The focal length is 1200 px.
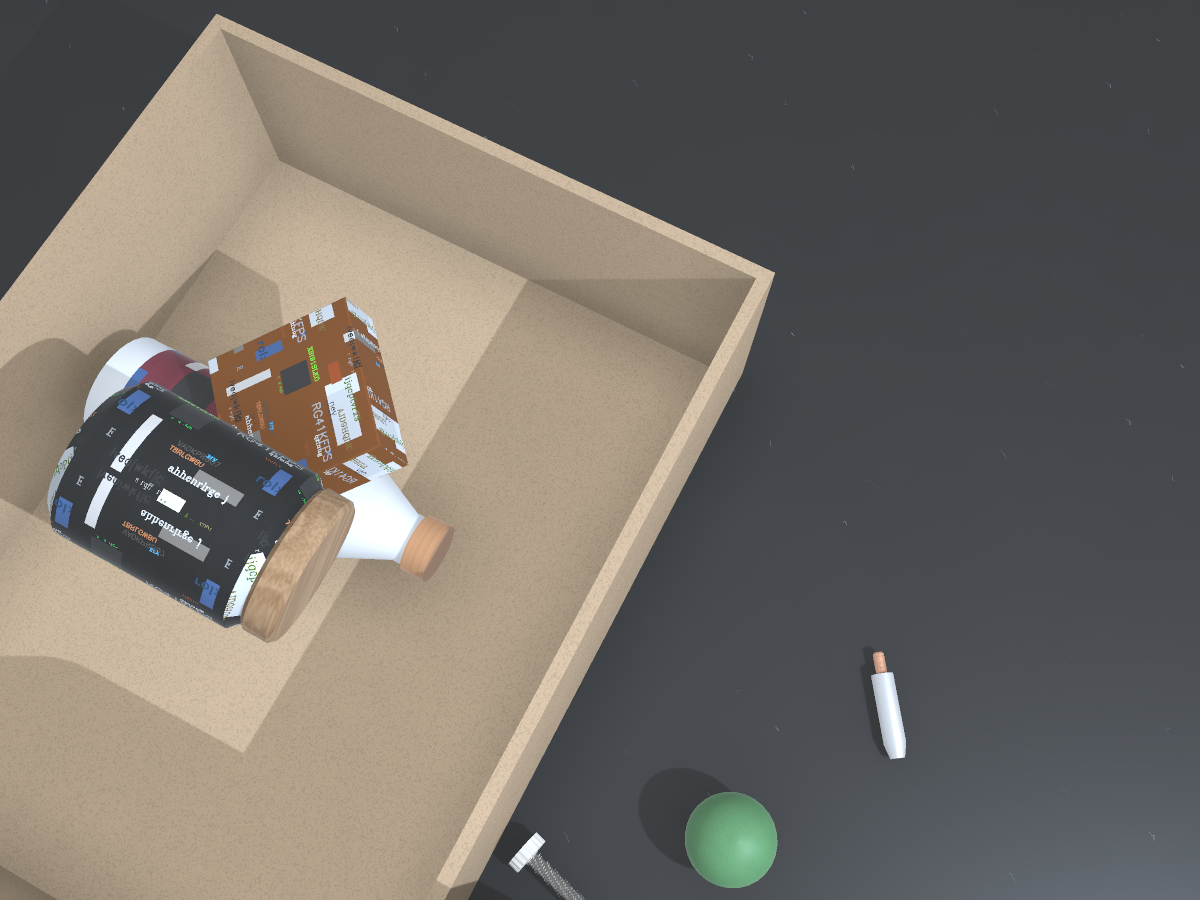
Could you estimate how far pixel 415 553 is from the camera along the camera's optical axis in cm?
57.4

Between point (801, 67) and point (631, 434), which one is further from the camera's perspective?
point (801, 67)

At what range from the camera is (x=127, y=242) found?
0.590 metres

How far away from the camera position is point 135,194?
0.578 metres

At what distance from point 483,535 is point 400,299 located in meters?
0.144

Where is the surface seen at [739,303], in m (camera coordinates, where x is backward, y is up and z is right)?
(-0.570, 0.070, 0.066)

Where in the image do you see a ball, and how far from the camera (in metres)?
[731,840], 0.537 metres

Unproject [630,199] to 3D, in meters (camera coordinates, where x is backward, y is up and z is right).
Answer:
(-0.688, 0.144, 0.018)

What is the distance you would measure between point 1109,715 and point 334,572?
398 mm

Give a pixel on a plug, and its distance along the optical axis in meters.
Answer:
(888, 709), 0.588 meters

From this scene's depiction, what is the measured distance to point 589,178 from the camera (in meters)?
0.692

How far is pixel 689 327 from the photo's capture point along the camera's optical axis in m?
0.621

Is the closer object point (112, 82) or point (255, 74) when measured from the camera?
point (255, 74)

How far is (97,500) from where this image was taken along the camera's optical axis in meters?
0.466

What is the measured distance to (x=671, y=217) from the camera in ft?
2.247

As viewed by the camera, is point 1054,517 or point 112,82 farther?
point 112,82

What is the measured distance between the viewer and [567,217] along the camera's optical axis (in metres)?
0.578

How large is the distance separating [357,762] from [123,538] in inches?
7.02

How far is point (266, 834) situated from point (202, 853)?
31mm
